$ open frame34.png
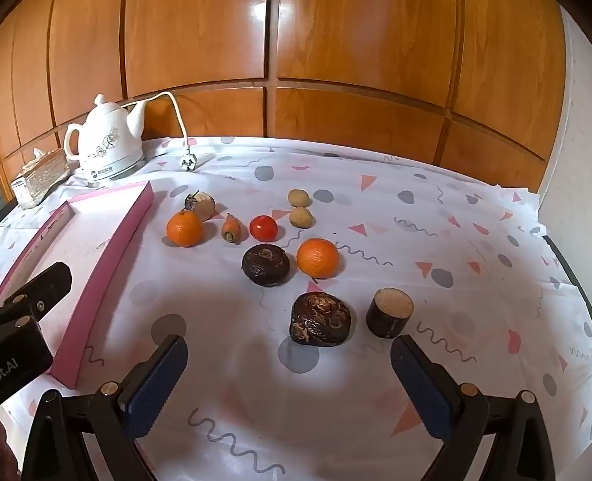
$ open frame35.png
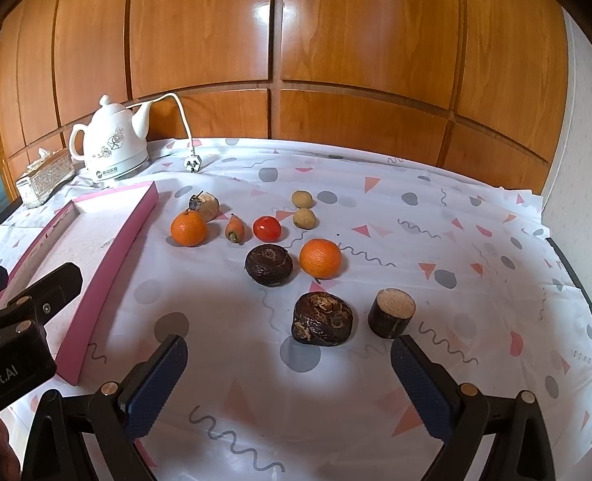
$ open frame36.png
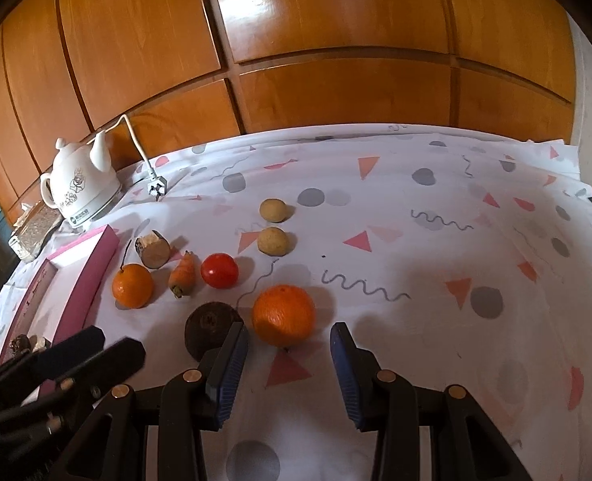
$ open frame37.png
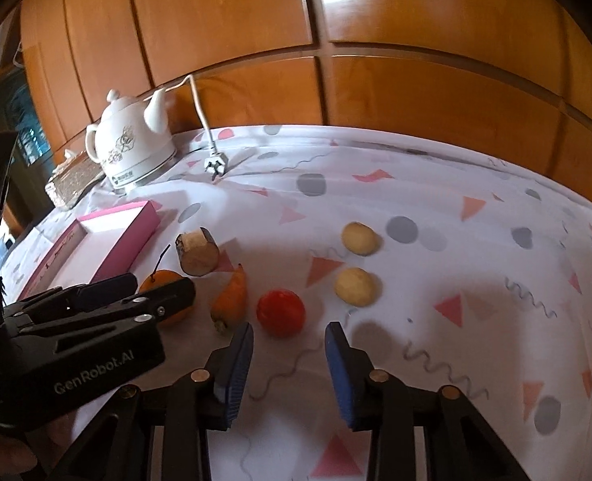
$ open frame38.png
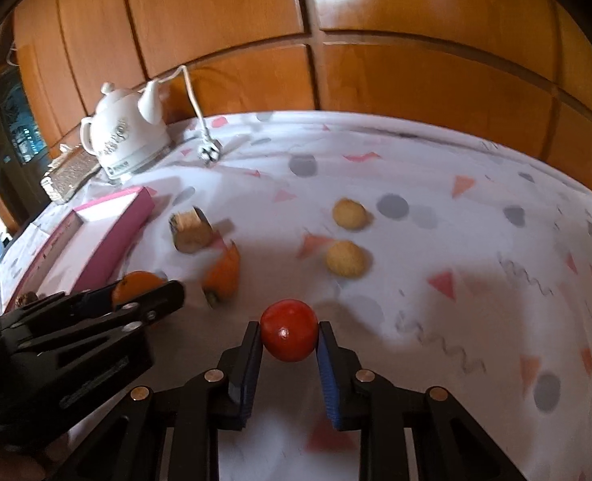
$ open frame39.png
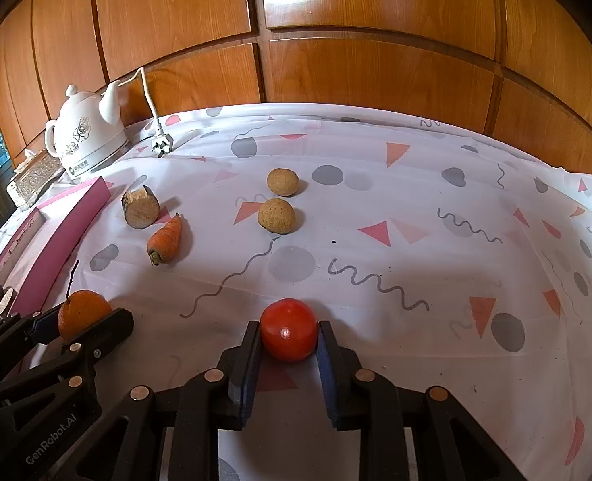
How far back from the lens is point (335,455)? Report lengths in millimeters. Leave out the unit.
75

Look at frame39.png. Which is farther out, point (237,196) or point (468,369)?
point (237,196)

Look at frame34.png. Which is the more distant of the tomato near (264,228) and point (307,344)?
tomato near (264,228)

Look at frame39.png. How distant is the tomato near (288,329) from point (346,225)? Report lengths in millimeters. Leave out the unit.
105

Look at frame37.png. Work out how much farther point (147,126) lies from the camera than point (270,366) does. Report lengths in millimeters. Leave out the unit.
206

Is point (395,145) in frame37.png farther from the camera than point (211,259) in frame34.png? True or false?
true

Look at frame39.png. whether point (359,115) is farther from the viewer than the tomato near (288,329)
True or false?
true

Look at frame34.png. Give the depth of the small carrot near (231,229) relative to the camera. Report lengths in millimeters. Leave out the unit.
257

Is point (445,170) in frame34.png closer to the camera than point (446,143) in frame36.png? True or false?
false

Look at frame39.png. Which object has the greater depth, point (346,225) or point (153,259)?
point (346,225)

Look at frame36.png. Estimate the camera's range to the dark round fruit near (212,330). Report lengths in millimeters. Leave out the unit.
140

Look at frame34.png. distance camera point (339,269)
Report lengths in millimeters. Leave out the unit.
247

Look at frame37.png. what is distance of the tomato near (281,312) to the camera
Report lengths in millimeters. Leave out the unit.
141

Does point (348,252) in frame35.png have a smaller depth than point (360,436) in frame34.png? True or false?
false

